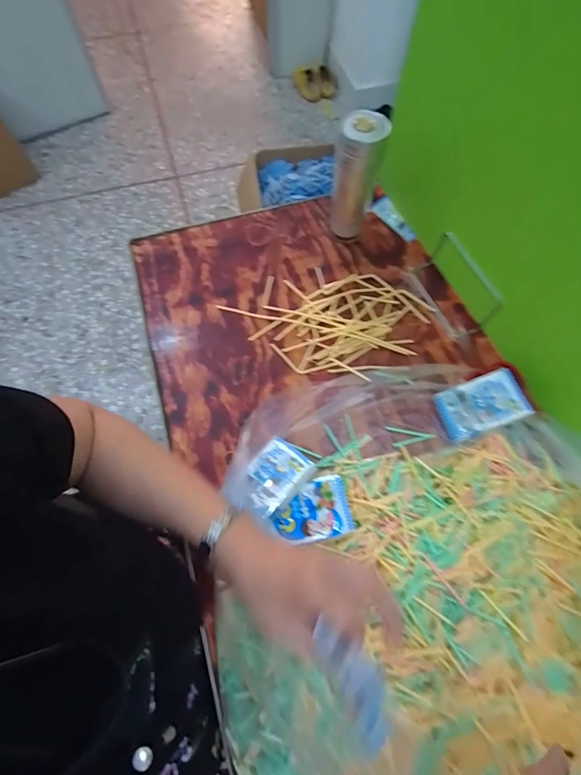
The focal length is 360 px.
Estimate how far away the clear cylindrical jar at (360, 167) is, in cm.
56.2
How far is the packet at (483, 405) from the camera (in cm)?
50.2
